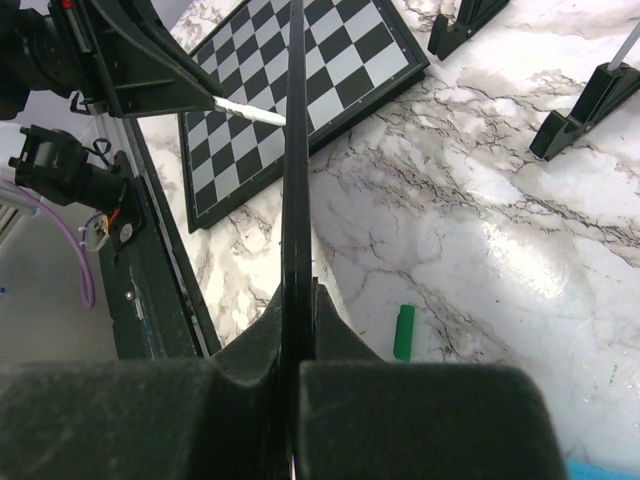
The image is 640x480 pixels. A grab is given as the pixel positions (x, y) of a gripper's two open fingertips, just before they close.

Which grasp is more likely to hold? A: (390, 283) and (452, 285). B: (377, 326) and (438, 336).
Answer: B

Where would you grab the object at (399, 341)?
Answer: [[385, 328], [428, 334]]

